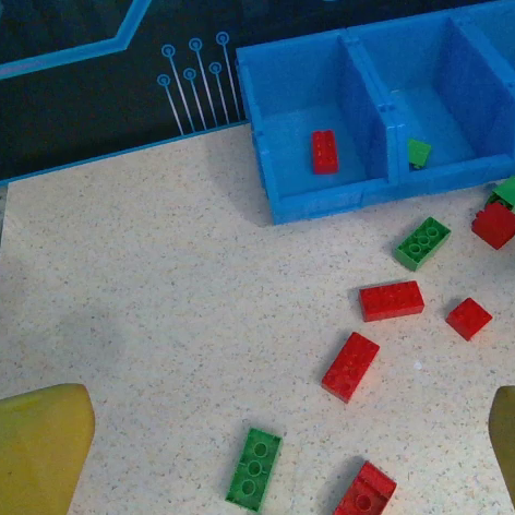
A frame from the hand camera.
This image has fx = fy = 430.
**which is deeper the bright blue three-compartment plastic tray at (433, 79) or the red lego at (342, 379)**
I'd go with the bright blue three-compartment plastic tray.

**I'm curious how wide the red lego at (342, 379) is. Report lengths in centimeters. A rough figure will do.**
Best guess: 3 centimeters.

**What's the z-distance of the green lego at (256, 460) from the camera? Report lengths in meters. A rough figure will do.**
The camera is 0.38 meters from the green lego at (256, 460).

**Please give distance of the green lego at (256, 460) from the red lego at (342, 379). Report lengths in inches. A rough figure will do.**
roughly 4 inches

